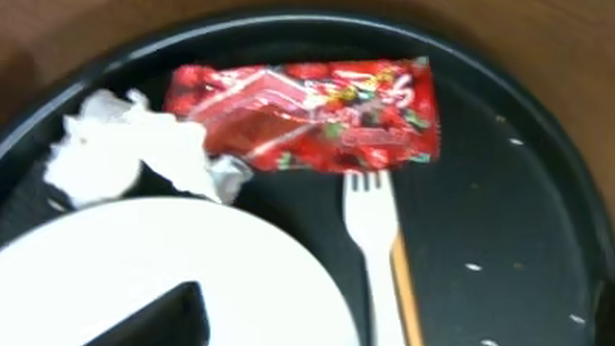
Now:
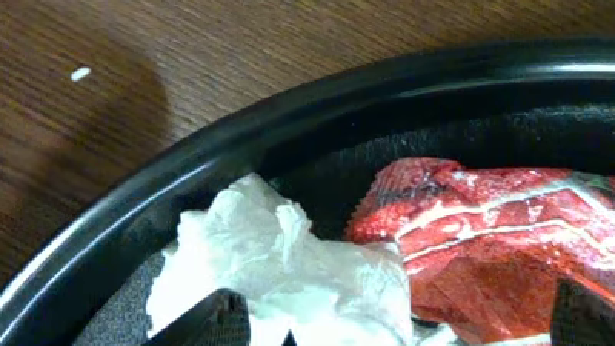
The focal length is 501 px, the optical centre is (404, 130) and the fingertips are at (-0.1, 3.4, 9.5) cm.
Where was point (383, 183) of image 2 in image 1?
[175, 85]
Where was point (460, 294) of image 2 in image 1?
[229, 137]
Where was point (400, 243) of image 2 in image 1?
[194, 118]
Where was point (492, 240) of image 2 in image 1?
[239, 109]
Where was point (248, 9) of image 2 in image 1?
[83, 13]
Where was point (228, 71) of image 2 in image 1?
[73, 46]
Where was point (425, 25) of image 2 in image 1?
[184, 11]
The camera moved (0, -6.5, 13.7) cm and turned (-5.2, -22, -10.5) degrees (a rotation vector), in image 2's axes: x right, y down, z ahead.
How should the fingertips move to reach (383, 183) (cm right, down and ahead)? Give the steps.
Match in image 1: (175, 85)
Lens distortion: small
Without the rotation = (175, 85) rotated by (5.2, 22, 10.5) degrees = (394, 23)
Parallax in y = 23 - 183 = -160 px
Pixels from centre = 23 - 130 = -107 px
Depth = (focal length * move down - pixels from centre * move ahead) / parallax = (501 * (-6.5) - (-107) * 13.7) / (-160) = (-3256.5 - (-1465.9)) / (-160) = -1790.6 / (-160) = 11.2 cm
Right of the camera = (x - centre x) * depth / focal length = (383 - 404) * 11.2 / 501 = -0.5 cm
Down from the camera = (y - centre y) * depth / focal length = (183 - 130) * 11.2 / 501 = 1.2 cm
Offset = (right, down, depth) - fingertips = (-0.5, 1.2, 11.2) - (-0.1, 3.4, 9.5) = (-0.4, -2.2, 1.7) cm
Between the fingers? no
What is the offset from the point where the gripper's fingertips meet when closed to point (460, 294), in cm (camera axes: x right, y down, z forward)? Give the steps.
Match in image 1: (229, 137)
Lens distortion: small
Without the rotation = (229, 137) rotated by (5.2, 22, 10.5) degrees = (432, 79)
Parallax in y = 79 - 294 = -215 px
Pixels from centre = 79 - 130 = -51 px
Depth = (focal length * move down - pixels from centre * move ahead) / parallax = (501 * (-6.5) - (-51) * 13.7) / (-215) = (-3256.5 - (-698.7)) / (-215) = -2557.8 / (-215) = 11.9 cm
Right of the camera = (x - centre x) * depth / focal length = (460 - 404) * 11.9 / 501 = 1.3 cm
Down from the camera = (y - centre y) * depth / focal length = (294 - 130) * 11.9 / 501 = 3.9 cm
Offset = (right, down, depth) - fingertips = (1.3, 3.9, 11.9) - (-0.1, 3.4, 9.5) = (1.4, 0.5, 2.4) cm
Between the fingers? no
